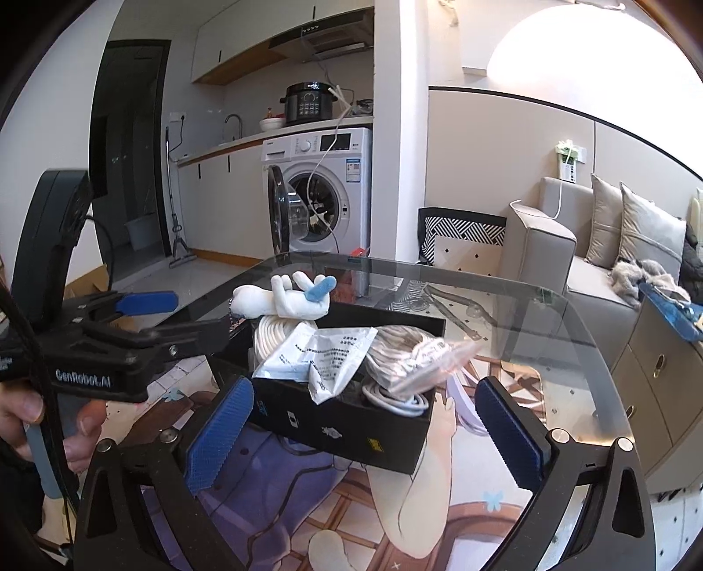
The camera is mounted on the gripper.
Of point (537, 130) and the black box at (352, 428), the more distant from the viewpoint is point (537, 130).
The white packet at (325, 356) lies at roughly 0.184 m from the camera.
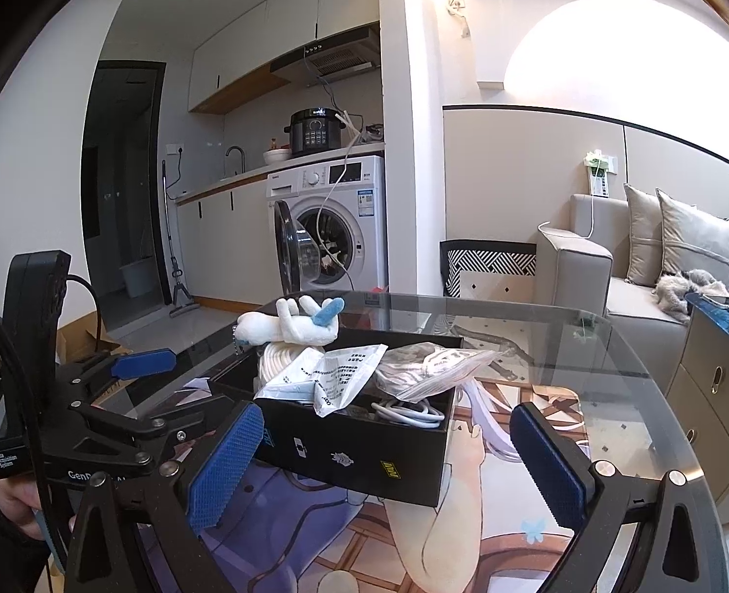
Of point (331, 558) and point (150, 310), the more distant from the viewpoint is point (150, 310).
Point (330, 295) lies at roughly 0.661 m from the camera.
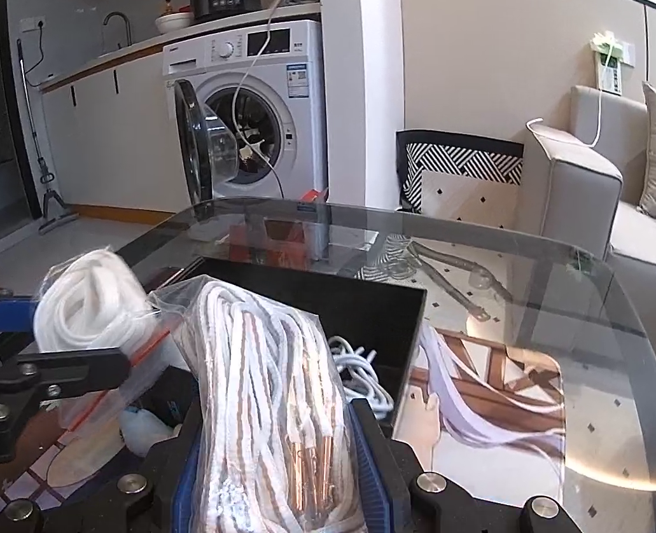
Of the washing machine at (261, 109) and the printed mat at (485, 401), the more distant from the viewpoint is the washing machine.
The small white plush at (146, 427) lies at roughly 0.197 m from the camera.
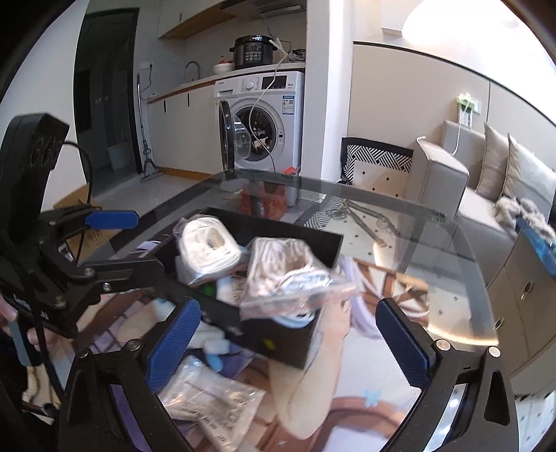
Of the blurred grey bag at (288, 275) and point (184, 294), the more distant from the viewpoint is point (184, 294).
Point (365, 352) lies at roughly 0.181 m from the camera.
